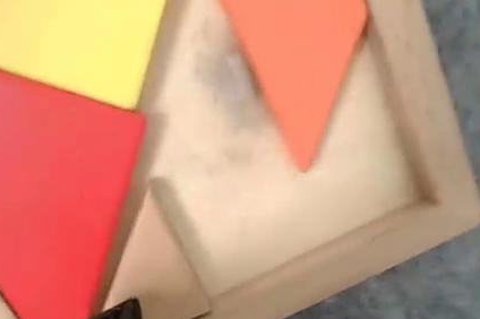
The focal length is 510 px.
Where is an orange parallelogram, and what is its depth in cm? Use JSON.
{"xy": [291, 32], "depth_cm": 10.6}
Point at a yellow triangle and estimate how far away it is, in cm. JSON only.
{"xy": [32, 10], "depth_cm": 10.1}
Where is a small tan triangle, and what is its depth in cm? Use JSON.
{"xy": [157, 273], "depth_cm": 12.6}
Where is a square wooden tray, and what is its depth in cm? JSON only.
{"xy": [319, 263], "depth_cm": 12.6}
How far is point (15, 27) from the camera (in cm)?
10.2
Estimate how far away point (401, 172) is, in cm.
12.4
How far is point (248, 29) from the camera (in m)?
0.105
